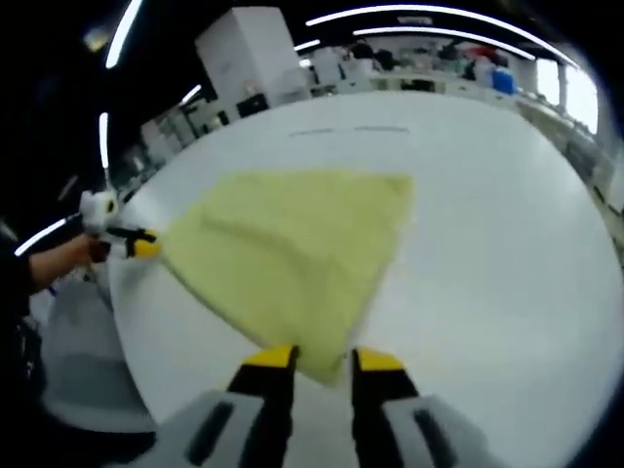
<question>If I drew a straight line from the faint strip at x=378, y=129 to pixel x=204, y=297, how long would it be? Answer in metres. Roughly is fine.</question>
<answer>about 0.42 m</answer>
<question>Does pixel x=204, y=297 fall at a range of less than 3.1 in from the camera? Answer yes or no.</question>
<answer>no</answer>
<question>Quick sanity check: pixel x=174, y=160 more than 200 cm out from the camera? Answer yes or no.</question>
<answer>no</answer>
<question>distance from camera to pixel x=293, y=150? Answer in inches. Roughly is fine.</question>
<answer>about 14 in</answer>
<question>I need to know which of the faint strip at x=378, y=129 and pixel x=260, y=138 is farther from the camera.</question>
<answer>pixel x=260, y=138</answer>
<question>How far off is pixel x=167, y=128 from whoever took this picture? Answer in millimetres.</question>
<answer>about 3672 mm</answer>
